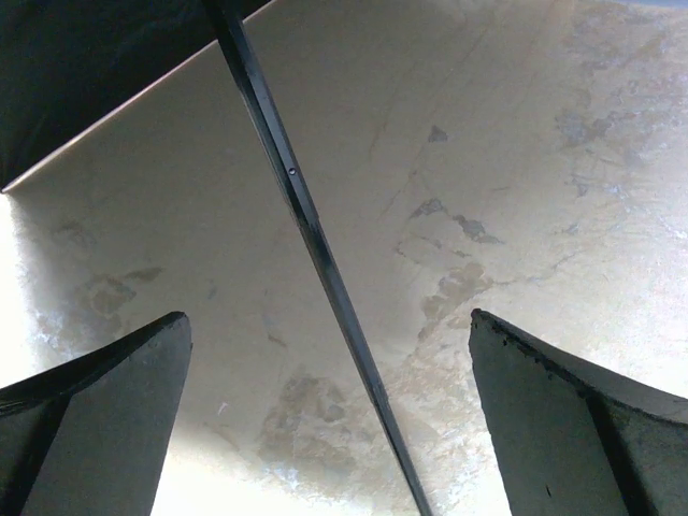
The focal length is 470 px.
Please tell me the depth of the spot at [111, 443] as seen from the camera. 93 mm
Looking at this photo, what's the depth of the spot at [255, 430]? 337 mm
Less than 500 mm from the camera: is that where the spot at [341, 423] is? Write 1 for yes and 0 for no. 1
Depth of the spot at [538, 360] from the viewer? 105 mm
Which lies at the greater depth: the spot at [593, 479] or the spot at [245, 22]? The spot at [245, 22]
